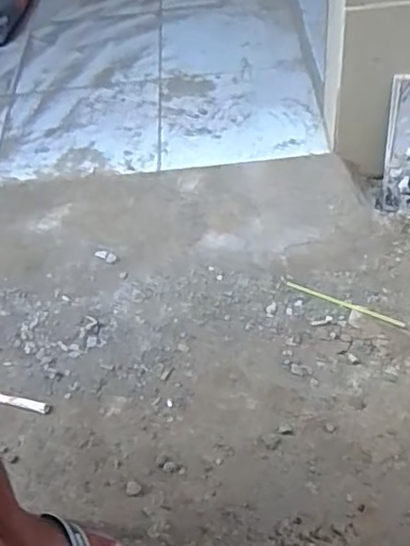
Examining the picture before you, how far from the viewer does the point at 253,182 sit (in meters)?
1.42

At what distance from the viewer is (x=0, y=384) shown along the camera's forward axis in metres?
1.17

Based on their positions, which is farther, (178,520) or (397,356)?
(397,356)

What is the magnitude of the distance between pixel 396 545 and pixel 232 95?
1.14 m

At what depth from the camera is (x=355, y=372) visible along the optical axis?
1153 mm

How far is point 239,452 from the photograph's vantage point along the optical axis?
1051mm

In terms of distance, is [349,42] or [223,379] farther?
[349,42]

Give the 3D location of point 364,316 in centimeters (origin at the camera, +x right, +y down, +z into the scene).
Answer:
(31.9, 8.8, 123.5)

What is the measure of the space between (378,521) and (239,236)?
0.66m

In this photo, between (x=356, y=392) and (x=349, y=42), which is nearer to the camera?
(x=356, y=392)

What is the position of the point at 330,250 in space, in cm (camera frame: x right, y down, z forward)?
(26.7, -4.5, 132.9)

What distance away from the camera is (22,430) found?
1.10 m

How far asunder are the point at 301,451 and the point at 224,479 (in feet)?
0.46

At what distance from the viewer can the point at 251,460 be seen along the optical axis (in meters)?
1.04

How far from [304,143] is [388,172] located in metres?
0.20

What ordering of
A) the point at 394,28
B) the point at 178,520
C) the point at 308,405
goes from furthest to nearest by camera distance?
the point at 394,28
the point at 308,405
the point at 178,520

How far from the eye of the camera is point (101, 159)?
151.6 centimetres

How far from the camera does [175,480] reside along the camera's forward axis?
1017 millimetres

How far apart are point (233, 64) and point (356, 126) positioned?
0.48 metres

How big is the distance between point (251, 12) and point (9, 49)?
0.70 meters

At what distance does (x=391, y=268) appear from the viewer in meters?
1.31

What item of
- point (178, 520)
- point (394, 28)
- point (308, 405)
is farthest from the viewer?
point (394, 28)

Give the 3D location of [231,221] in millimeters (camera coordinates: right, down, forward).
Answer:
(58, -109, 1382)
